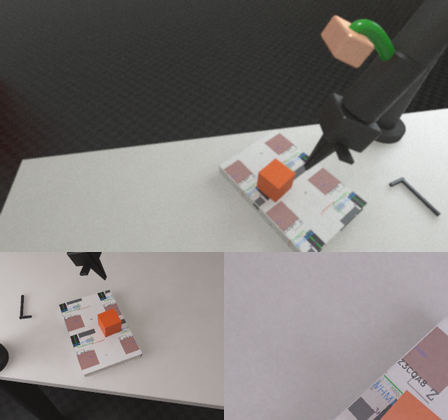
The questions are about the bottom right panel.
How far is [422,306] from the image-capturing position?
350 mm

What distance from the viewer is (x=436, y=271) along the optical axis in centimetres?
36.2

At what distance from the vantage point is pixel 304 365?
336 mm

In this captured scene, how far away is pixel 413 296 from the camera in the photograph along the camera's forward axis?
35.4 cm

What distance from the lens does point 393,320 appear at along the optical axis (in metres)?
0.347

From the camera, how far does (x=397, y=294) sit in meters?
0.356

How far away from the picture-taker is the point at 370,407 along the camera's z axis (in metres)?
0.298
